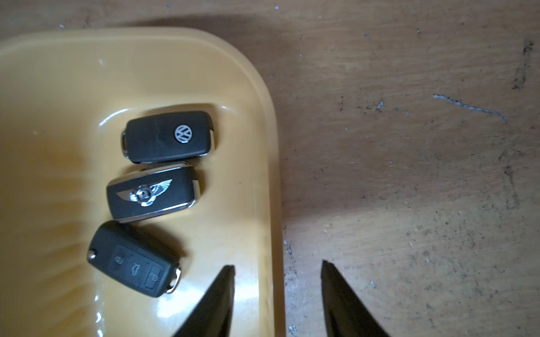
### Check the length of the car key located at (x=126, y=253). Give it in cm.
End to end, the car key located at (x=126, y=253) spans about 6.8 cm.

